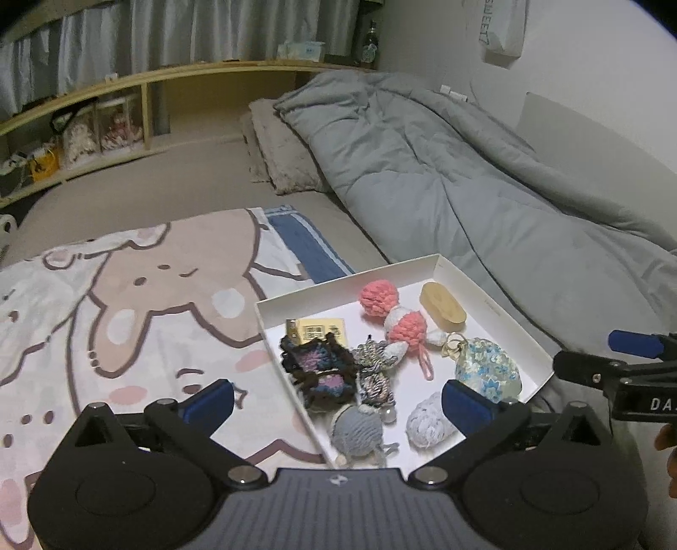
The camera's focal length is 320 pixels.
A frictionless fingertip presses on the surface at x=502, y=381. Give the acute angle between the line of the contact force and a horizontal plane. ~81°
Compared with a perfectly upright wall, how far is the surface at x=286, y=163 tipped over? ~48°
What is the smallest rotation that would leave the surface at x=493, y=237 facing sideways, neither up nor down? ~41°
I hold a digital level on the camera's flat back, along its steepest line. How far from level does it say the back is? ~51°
